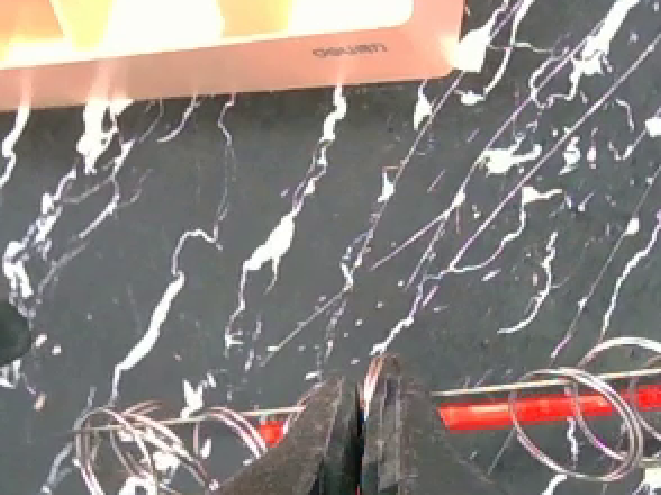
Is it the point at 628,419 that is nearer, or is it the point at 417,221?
the point at 628,419

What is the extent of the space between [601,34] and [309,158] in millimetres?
125

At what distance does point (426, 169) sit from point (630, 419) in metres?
0.12

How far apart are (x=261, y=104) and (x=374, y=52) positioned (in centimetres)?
7.0

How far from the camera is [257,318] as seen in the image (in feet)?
1.17

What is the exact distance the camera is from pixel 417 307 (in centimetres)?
32.4

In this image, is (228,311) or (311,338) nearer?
(311,338)

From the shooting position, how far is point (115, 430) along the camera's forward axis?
1.216ft

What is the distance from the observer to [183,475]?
0.35 meters

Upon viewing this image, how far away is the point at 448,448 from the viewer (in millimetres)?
105

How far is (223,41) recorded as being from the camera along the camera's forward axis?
35.0 centimetres

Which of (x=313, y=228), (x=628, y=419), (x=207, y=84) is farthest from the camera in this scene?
(x=207, y=84)

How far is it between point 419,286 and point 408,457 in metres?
0.23

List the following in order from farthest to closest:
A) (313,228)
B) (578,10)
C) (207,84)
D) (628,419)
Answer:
(207,84), (313,228), (578,10), (628,419)

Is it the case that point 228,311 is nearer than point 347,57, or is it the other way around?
point 347,57

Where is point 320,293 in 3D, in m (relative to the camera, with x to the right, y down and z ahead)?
(-0.003, 0.018, 0.346)

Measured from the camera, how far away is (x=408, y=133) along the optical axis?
1.136 ft

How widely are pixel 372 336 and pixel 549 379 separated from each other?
0.07 meters

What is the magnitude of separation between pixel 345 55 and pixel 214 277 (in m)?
0.11

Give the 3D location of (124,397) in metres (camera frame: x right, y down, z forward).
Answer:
(-0.086, 0.064, 0.381)

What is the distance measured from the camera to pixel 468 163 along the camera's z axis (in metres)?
0.33

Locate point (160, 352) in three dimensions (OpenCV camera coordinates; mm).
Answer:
(-70, 44, 377)

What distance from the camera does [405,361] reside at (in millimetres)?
319
